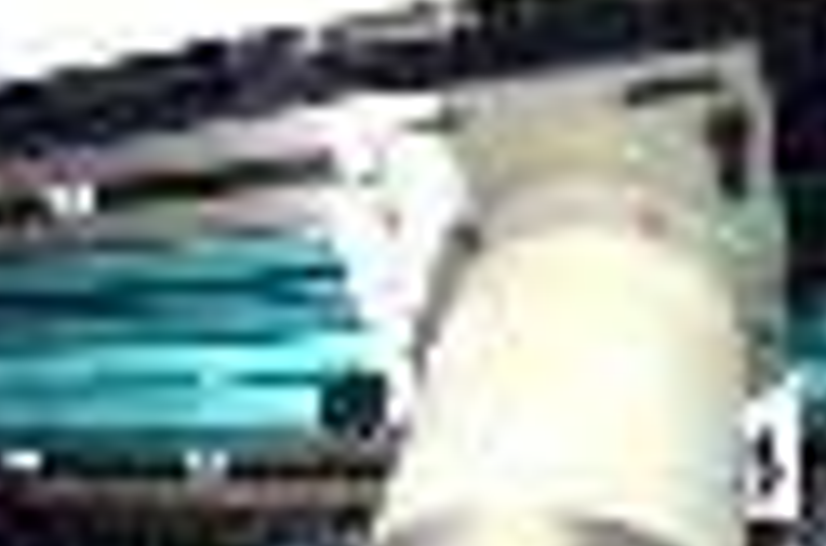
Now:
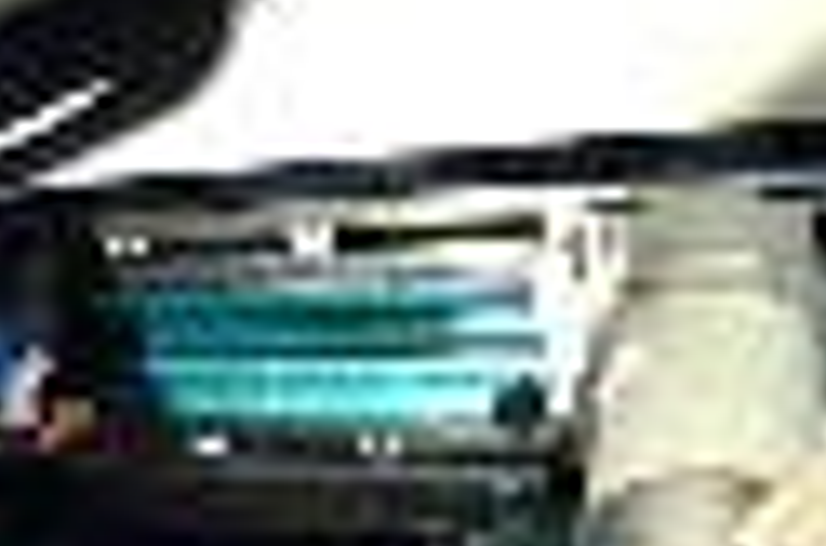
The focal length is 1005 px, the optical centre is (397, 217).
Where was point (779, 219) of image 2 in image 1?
[651, 128]
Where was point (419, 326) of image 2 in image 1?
[221, 303]
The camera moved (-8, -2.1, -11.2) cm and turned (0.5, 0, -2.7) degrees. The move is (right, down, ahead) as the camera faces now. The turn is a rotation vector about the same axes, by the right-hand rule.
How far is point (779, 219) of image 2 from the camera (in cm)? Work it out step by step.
In image 1: (651, 128)
Lens distortion: too large to triangulate
Estimated depth ≈ 39.3 cm
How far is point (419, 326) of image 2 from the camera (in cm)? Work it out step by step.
In image 1: (221, 303)
Lens distortion: small
Corrected for the turn = (221, 303) rotated by (-0.5, 0, 2.7) degrees = (217, 303)
Disparity in x = 217 - 419 = -202 px
Pixels from centre = 217 - 397 = -180 px
Depth = (focal length × move right - pixels from centre × move ahead) / disparity = (1005 × (-8) - (-180) × (-11.2)) / (-202) = (-8040 - 2016) / (-202) = -10056 / (-202) = 49.8 cm
